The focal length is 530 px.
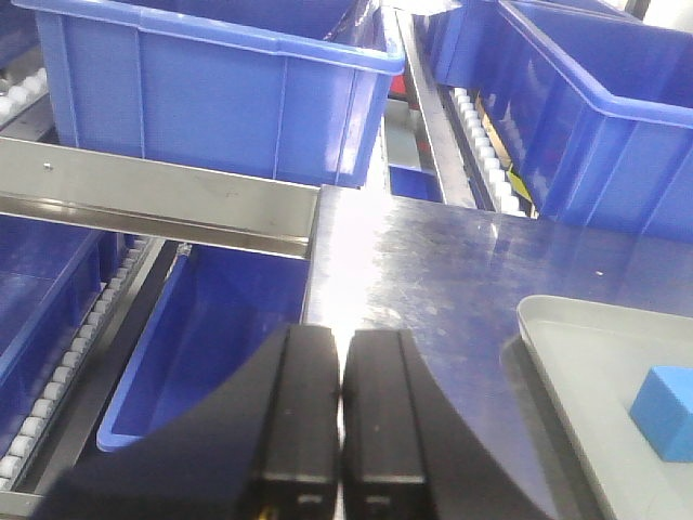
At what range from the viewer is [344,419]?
9.1 centimetres

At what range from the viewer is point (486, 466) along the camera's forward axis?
0.073 metres

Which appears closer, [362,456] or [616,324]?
[362,456]

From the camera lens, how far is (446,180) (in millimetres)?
661

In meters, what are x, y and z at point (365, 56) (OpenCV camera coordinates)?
(0.025, -0.160, 0.485)

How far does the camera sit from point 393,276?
1.406 feet

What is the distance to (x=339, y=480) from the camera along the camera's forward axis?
7.6cm

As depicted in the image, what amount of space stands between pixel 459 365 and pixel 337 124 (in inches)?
11.15

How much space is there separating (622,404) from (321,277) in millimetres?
213

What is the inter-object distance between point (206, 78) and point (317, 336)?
1.467 feet

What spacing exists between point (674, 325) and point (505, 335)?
0.123m

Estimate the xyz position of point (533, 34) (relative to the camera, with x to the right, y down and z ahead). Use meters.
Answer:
(0.244, -0.249, 0.674)

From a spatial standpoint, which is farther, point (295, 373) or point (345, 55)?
point (345, 55)

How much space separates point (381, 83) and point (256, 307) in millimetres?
876

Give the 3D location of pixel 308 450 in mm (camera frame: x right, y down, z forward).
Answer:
(-4, 31, 77)

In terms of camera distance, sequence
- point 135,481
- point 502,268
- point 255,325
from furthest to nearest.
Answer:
1. point 255,325
2. point 502,268
3. point 135,481

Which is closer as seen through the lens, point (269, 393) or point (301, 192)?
point (269, 393)

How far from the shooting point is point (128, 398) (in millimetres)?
810

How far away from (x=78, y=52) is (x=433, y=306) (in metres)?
0.393

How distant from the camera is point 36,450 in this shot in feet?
3.036

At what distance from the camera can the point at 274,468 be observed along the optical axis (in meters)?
0.073

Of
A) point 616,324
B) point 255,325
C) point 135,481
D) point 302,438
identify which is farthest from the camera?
point 255,325

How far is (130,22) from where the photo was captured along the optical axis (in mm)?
465
